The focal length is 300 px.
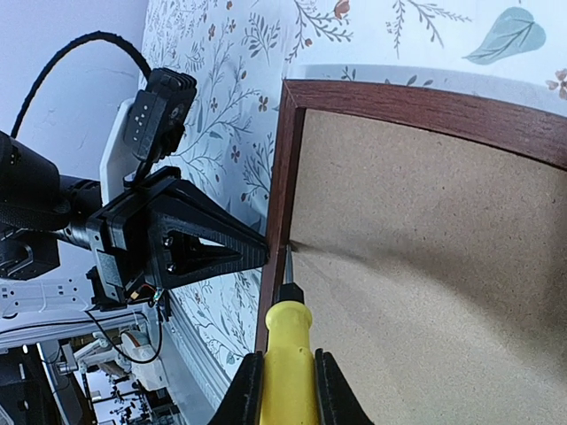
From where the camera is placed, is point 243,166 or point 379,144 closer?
point 379,144

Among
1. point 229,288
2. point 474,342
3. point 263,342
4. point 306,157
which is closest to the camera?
point 474,342

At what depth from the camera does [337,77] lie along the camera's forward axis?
0.147 meters

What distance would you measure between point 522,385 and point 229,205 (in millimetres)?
241

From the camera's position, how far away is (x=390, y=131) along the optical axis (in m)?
0.119

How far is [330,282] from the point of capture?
0.158 m

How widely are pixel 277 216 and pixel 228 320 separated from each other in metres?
0.170

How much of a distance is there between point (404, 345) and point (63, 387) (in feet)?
3.798

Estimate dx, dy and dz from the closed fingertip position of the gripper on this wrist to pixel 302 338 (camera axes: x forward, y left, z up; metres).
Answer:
(0.004, -0.005, 0.009)

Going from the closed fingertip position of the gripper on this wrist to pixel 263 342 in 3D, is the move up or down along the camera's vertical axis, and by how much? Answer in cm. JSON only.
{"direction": "down", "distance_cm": 4.7}

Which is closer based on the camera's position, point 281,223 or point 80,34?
point 281,223

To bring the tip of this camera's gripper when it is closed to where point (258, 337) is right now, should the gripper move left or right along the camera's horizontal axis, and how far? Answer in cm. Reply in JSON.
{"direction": "left", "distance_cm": 2.2}

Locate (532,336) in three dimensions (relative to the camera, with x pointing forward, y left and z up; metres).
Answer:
(0.076, -0.088, -0.045)

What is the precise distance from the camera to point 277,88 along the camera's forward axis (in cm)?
18.7

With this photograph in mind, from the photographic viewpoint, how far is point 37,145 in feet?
1.670

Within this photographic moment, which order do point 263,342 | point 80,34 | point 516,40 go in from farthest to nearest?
point 80,34 → point 263,342 → point 516,40

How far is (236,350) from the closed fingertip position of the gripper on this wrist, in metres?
0.227

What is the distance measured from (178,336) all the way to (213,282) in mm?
246

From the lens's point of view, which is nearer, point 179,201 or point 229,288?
point 179,201

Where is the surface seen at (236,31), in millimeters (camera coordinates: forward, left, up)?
(220, 40, 150)

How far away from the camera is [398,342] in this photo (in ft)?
0.412

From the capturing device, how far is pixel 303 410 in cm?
6.9

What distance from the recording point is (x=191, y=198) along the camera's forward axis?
196 mm

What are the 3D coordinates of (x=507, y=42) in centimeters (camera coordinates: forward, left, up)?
(7.8, -8.1, 6.2)

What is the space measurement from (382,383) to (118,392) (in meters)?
4.291

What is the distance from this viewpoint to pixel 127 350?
88.7 centimetres

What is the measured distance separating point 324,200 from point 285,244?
4.4 cm
